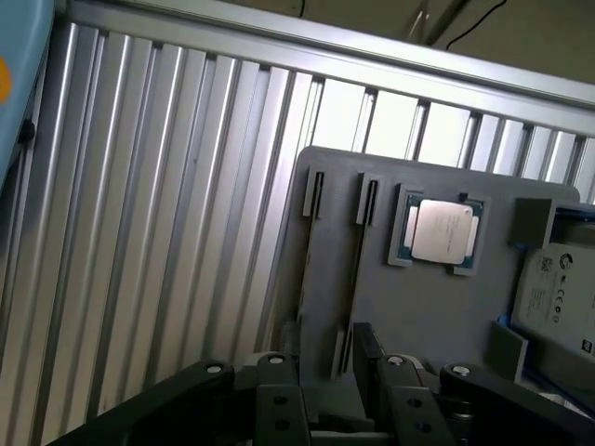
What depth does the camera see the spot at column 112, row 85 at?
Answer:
267 millimeters
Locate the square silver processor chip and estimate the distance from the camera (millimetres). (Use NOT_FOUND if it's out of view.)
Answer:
column 443, row 231, 253 millimeters
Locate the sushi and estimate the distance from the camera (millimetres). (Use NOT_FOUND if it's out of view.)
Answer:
NOT_FOUND
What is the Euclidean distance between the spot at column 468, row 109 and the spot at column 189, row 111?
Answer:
205 millimeters
